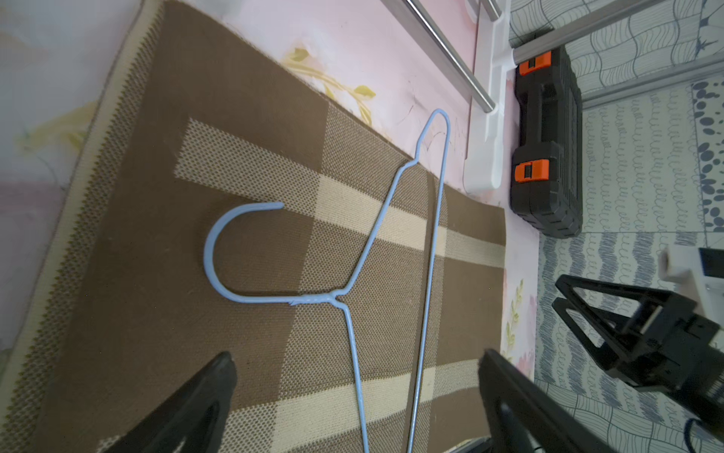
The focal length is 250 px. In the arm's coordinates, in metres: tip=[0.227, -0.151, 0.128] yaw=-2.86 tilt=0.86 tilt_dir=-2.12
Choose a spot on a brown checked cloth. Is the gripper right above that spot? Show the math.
Brown checked cloth: at (212, 134)
Where the gripper would land: (268, 314)
Offset right in the picture ~ -0.033 m
Offset up in the picture ~ 0.100 m
Picture right, in the arm's axes = (cos(yaw), sin(yaw)) = (cos(-2.86), sin(-2.86)) = (-0.961, -0.278)
Picture up, in the arm's axes = (-sin(yaw), cos(yaw)) = (0.278, -0.961)
Move = offset right * picture right + offset up * picture up = -0.033 * (-0.961, -0.278) + 0.100 * (0.278, -0.961) = (0.060, -0.087) m
Target = tip + move = (0.227, -0.151) + (0.060, -0.087) = (0.287, -0.238) m
Distance to move = sqrt(0.060**2 + (-0.087)**2) = 0.106 m
Lined up (within 0.02 m)? 0.106 >= 0.02, so no
